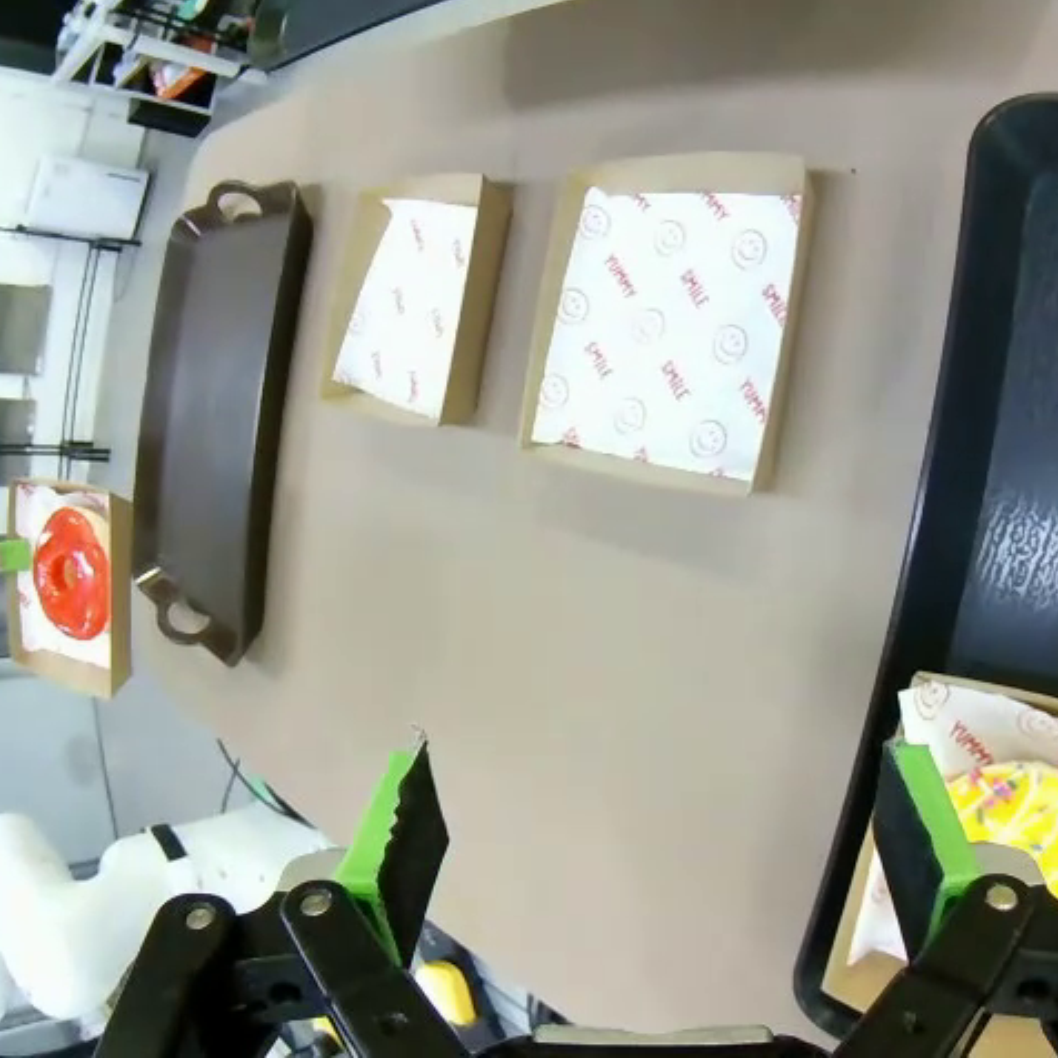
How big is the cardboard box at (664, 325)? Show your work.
True size ≈ 15.6 cm
Edges: (640, 478), (692, 154)
Size in pixels = √((692 - 640)² + (478 - 154)²) = 328 px
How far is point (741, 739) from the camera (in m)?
0.356
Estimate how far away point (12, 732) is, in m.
3.016
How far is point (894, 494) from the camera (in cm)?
31.3
